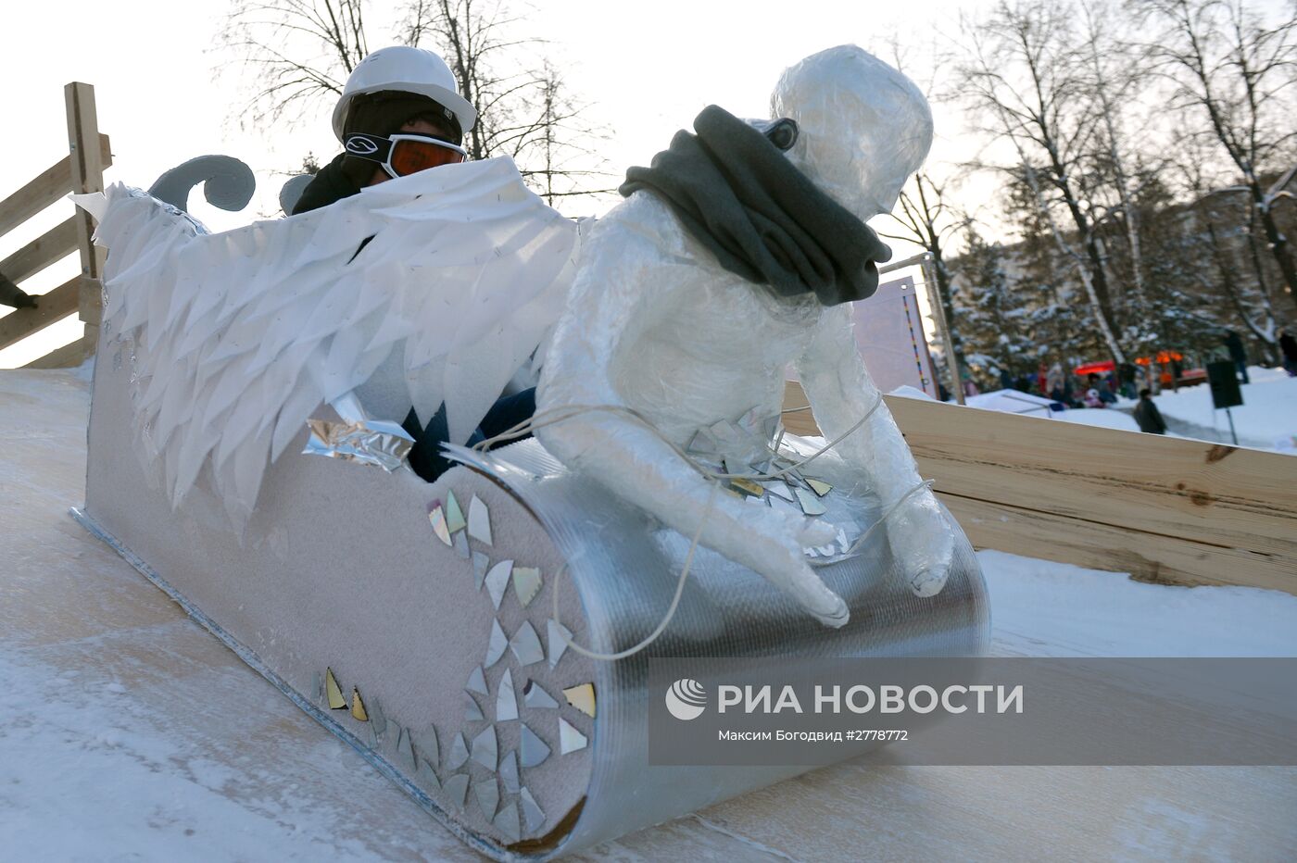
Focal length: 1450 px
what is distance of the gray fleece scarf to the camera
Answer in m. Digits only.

1.83

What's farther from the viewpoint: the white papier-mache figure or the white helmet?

white helmet

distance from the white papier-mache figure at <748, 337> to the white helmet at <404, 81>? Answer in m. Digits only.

1.16

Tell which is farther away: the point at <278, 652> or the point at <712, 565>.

point at <278, 652>

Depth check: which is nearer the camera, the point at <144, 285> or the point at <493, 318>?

point at <493, 318>

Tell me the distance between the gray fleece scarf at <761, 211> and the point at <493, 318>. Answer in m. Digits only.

0.49

